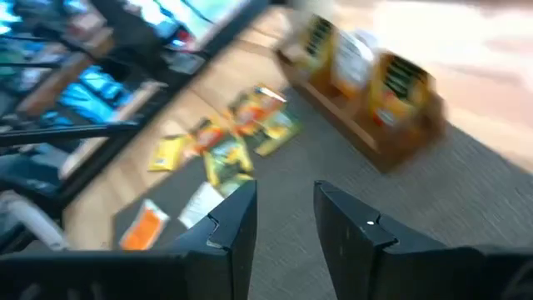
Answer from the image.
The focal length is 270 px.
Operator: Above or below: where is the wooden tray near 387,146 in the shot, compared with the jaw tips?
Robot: above
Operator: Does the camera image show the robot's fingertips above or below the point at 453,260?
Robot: above
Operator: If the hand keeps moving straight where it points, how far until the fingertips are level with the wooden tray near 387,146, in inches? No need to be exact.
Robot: 6 inches
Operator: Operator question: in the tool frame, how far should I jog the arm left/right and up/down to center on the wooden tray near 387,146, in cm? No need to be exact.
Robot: 11 centimetres right, 3 centimetres down
